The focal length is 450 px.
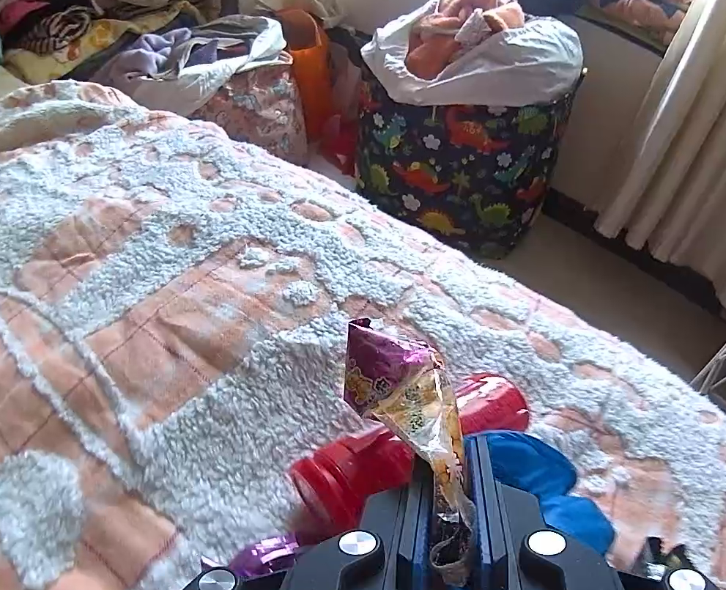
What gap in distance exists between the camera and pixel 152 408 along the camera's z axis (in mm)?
157

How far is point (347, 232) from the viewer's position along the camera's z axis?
0.822 feet

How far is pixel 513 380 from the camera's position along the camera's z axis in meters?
0.201

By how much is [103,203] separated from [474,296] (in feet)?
0.773

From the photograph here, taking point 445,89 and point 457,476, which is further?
point 445,89

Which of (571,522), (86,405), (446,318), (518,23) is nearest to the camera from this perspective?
(571,522)

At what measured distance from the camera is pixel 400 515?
3.39 inches

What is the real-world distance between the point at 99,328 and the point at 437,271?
6.97 inches

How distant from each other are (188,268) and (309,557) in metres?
0.172

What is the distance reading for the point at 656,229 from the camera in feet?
3.461

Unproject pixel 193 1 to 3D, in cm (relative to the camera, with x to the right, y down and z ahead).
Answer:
(-61.1, -98.7, 120.8)

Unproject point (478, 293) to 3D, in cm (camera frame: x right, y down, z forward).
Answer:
(6.3, -0.1, 24.2)

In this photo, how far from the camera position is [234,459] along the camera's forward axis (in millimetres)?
152

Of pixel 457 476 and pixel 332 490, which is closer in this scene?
pixel 457 476

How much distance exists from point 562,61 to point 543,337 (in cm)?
84.8

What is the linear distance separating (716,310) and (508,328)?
133.7 centimetres

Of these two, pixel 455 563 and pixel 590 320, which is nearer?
pixel 455 563

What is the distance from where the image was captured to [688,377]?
0.921 m

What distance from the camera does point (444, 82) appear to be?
83.1 cm

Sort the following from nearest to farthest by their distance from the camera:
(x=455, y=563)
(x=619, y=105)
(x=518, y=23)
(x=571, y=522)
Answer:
(x=455, y=563), (x=571, y=522), (x=518, y=23), (x=619, y=105)

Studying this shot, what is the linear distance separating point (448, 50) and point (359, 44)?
0.594 m

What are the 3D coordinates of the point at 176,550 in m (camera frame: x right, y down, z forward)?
(-0.066, 0.080, 0.123)

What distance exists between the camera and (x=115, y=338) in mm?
178
